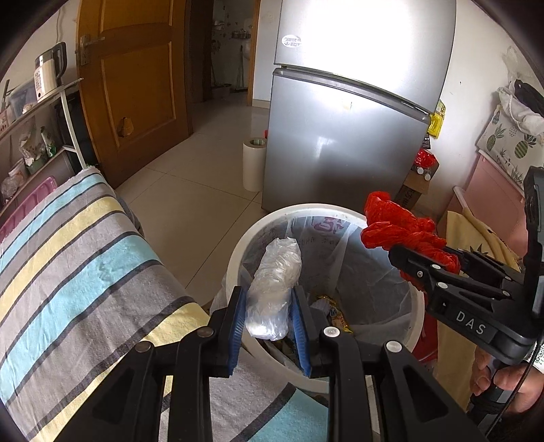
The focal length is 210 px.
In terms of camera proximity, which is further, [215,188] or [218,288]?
[215,188]

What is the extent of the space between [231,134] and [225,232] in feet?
3.460

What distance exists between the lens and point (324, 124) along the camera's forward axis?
53.7 cm

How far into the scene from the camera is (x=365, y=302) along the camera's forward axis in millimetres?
323

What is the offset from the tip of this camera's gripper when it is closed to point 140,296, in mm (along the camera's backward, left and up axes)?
(-12, 106, -14)

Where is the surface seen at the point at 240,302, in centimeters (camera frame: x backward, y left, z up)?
(-10.3, 1.5, -3.3)

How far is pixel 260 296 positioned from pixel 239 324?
0.91 inches

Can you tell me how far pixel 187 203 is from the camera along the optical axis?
0.963m

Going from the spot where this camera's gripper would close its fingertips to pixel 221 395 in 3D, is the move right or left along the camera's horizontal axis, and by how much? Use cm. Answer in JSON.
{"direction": "left", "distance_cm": 3.1}

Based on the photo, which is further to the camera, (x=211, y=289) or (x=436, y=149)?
(x=436, y=149)

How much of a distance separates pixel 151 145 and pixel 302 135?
1.085 meters

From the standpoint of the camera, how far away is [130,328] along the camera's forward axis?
0.409 ft

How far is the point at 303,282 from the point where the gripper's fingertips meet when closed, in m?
0.252

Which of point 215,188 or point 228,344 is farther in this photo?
point 215,188

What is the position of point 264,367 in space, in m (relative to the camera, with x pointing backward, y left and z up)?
(-0.129, 0.004, -0.092)

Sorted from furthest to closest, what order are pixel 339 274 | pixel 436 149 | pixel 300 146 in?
pixel 436 149, pixel 300 146, pixel 339 274

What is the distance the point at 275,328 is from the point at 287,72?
64.7cm

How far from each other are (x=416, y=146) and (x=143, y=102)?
1393mm

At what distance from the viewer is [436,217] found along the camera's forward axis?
40.59 inches

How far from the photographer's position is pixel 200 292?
68.5 centimetres

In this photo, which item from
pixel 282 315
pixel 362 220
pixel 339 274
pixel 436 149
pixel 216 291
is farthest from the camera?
pixel 436 149

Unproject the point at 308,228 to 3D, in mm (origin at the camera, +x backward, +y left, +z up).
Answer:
(-309, -58, 14)

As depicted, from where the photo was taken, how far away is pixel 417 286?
131 millimetres

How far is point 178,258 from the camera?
76.4cm

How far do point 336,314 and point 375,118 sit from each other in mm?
508

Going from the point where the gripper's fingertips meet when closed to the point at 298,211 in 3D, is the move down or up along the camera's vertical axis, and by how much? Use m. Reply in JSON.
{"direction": "up", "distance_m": 0.070}

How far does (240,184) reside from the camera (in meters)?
1.083
